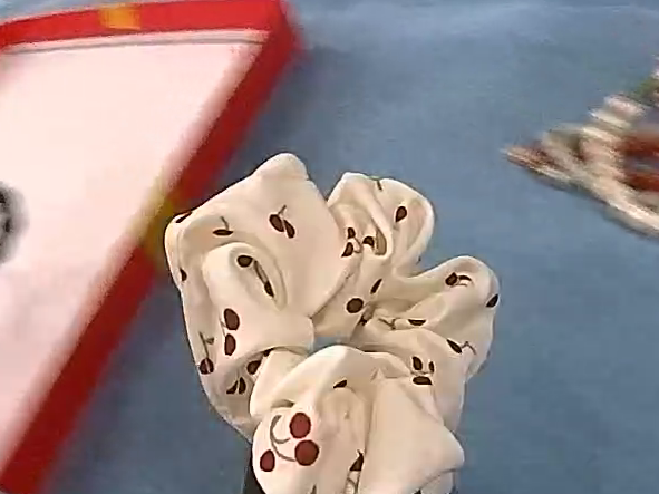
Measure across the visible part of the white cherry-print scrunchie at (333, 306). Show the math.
Actual size ≈ 5.4 cm
Edge pixels: (229, 423), (495, 319)
Apparent size = √((495 − 229)² + (423 − 319)²) = 286 px
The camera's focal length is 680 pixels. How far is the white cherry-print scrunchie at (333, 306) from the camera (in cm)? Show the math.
Depth = focal length × actual size / apparent size = 680 × 5.4 / 286 = 12.8 cm
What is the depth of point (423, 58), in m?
0.314
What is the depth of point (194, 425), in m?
0.237
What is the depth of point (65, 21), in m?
0.407
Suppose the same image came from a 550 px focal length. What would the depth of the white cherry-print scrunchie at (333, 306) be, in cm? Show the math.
Depth = focal length × actual size / apparent size = 550 × 5.4 / 286 = 10.4 cm
